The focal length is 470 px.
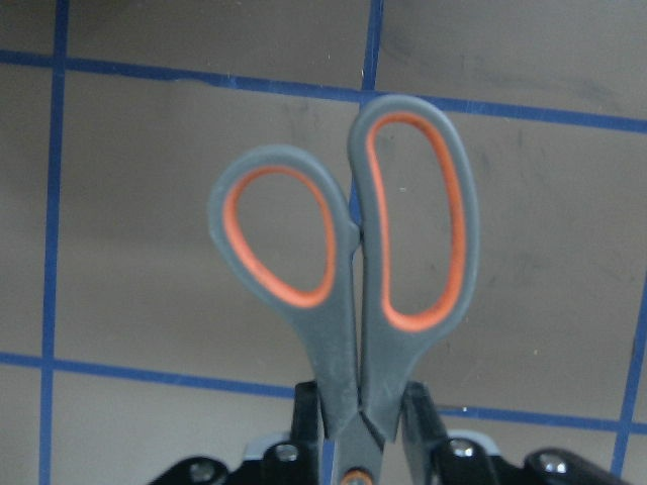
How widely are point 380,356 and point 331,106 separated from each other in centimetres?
25.7

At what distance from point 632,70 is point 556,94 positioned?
0.194ft

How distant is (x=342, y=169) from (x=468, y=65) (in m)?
0.123

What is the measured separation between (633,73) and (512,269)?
0.172 m

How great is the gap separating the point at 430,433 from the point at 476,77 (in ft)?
0.997

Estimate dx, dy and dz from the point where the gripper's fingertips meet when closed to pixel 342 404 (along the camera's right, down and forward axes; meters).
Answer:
(-0.007, -0.007, -0.013)

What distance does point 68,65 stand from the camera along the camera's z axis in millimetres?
359

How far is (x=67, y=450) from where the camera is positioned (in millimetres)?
394

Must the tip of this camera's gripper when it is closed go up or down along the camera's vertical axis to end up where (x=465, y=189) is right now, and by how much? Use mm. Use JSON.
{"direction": "up", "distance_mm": 95}

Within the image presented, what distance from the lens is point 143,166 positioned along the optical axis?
1.203ft

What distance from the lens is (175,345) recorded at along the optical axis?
382 millimetres

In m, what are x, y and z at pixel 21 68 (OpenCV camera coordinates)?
(-0.233, -0.136, 0.359)

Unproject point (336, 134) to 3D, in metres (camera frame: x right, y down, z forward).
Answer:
(0.009, -0.084, 0.362)

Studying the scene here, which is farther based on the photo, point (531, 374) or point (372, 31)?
point (531, 374)

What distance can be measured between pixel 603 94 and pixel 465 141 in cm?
10.9

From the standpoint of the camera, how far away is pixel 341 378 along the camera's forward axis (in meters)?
0.145

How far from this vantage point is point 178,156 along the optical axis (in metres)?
0.365

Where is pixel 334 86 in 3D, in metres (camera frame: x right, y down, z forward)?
(0.007, -0.120, 0.358)

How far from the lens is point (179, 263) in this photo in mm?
375

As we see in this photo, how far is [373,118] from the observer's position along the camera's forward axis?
15.1 cm

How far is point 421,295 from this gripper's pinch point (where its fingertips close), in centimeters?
22.4

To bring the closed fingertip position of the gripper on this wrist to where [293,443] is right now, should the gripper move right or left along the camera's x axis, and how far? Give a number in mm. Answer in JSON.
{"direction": "left", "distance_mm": 20}

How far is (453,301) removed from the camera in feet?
1.048

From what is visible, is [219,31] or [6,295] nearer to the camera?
[219,31]
